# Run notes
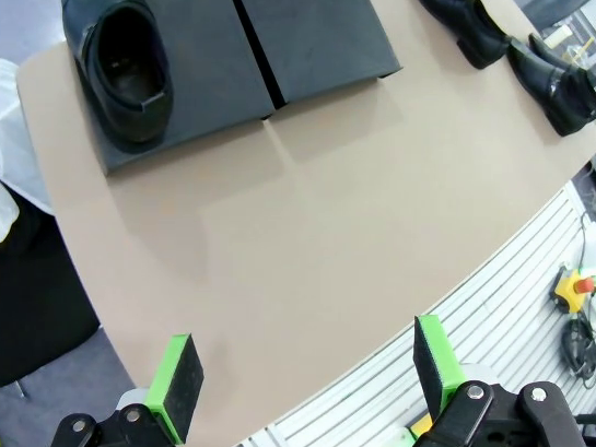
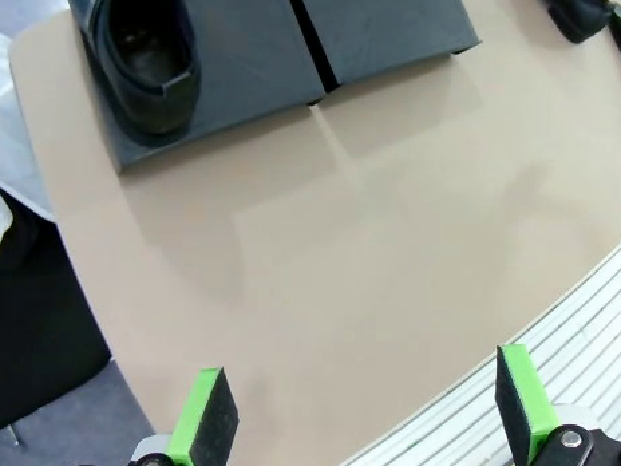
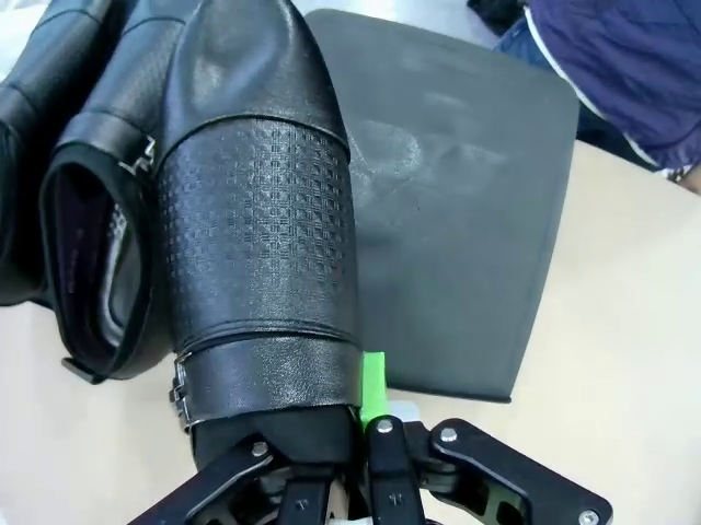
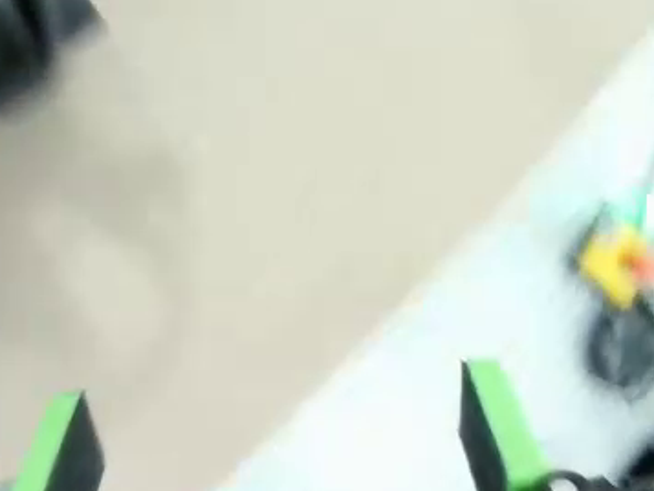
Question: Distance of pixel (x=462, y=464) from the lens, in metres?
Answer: 0.791m

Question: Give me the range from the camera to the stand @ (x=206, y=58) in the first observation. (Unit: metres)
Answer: 0.443m

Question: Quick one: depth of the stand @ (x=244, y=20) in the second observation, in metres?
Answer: 0.452m

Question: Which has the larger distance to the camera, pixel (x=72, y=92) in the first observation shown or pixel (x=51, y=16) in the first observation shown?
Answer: pixel (x=51, y=16) in the first observation shown

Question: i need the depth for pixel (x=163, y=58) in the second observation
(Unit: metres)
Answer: 0.399m

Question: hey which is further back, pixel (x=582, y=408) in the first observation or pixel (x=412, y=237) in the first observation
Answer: pixel (x=582, y=408) in the first observation

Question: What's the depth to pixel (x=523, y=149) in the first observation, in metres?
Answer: 0.705m

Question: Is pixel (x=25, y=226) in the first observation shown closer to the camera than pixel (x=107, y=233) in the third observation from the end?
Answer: no

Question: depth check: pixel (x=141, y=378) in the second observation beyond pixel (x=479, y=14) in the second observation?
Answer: no

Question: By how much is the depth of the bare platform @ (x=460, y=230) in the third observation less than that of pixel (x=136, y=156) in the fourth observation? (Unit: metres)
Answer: 0.167m

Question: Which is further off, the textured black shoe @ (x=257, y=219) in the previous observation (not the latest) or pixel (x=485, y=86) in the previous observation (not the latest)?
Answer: pixel (x=485, y=86) in the previous observation (not the latest)

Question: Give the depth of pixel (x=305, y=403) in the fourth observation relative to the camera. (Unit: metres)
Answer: 0.518m

